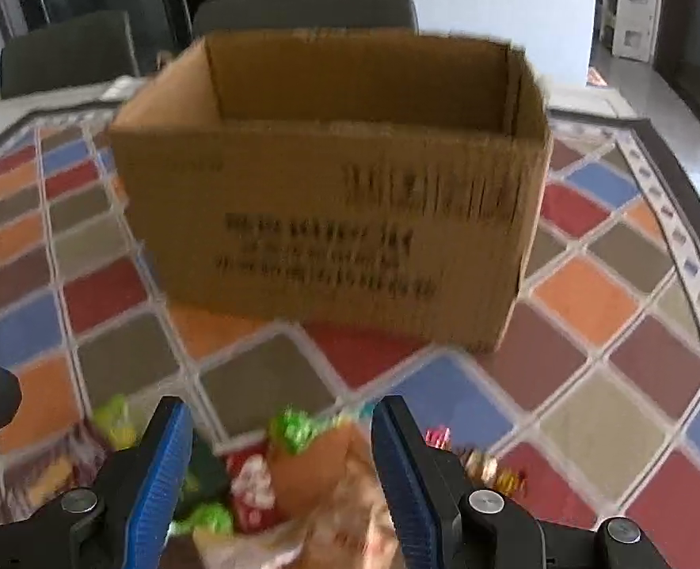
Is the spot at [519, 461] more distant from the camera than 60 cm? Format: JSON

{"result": false}

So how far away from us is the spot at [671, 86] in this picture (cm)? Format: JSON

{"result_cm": 254.0}

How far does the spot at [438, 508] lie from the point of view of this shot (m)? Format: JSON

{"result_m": 0.077}

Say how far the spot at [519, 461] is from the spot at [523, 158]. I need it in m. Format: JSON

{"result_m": 0.160}

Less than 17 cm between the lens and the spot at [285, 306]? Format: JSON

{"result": false}

